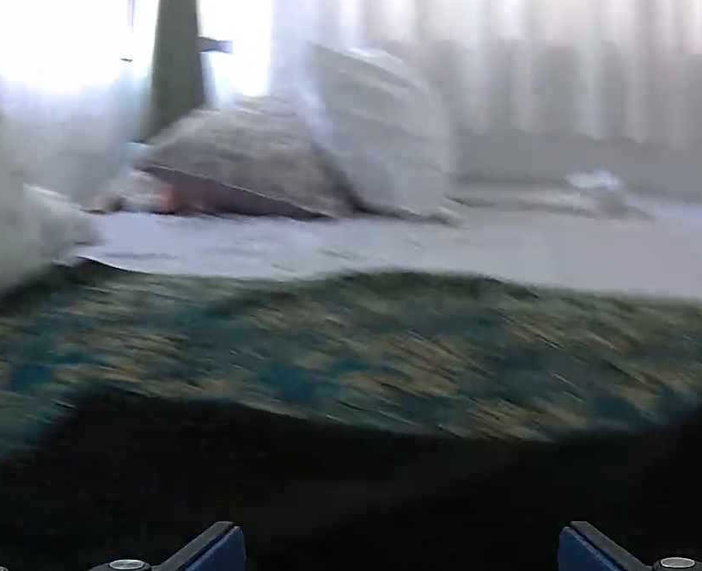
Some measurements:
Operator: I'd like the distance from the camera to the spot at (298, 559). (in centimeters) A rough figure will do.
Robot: 22 centimeters
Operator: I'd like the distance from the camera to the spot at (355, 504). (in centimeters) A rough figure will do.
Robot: 25 centimeters
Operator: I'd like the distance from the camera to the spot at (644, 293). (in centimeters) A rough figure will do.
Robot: 64 centimeters
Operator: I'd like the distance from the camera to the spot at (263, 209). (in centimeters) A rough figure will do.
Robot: 114 centimeters
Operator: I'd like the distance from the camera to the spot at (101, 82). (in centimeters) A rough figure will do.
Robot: 164 centimeters
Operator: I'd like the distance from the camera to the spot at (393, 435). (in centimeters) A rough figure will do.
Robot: 31 centimeters
